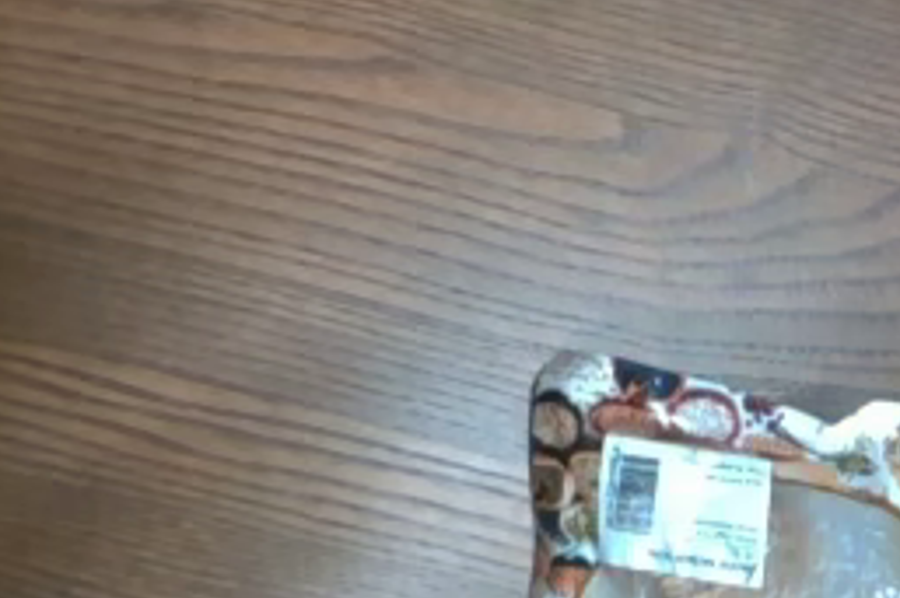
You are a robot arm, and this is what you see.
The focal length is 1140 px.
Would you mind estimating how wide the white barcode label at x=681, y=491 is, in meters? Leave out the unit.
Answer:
0.048
